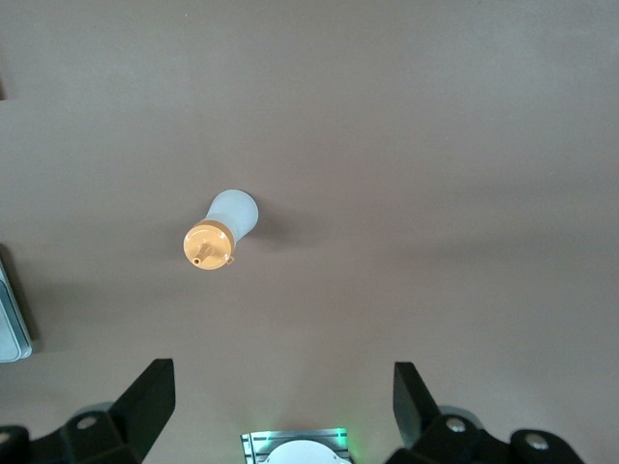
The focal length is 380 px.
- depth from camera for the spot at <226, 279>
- 23.5 inches
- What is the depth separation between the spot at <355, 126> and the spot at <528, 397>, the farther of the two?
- 5.4 inches
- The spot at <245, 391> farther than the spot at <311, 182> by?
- 4.6 inches
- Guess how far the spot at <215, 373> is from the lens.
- 25.7 inches
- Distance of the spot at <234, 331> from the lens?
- 24.6 inches
